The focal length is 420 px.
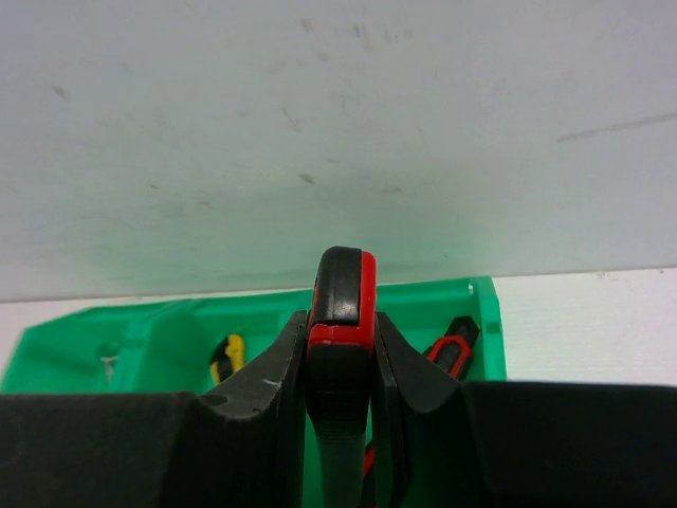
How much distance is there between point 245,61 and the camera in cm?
18.6

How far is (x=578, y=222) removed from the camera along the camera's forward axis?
255 millimetres

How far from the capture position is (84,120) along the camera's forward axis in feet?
0.74

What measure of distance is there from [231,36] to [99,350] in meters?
0.32

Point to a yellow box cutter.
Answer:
(224,358)

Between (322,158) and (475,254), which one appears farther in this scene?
(475,254)

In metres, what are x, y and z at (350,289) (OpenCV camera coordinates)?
(0.002, 0.009, 0.112)

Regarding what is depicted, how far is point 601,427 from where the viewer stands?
1.29 inches

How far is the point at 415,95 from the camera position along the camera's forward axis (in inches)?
7.55

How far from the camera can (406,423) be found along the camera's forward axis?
0.205ft

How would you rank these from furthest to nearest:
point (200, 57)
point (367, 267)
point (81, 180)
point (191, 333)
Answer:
point (191, 333) > point (81, 180) > point (200, 57) > point (367, 267)

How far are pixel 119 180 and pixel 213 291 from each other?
5.85 inches

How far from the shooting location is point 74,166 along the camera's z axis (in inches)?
10.19

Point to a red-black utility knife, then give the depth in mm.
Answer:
(340,316), 108 mm

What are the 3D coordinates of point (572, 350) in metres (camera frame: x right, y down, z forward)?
(0.155, 0.063, 0.279)

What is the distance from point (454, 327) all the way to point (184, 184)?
0.667 feet

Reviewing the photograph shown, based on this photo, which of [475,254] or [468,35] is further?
[475,254]

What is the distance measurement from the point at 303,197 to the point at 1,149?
0.19 m

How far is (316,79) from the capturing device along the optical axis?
190mm
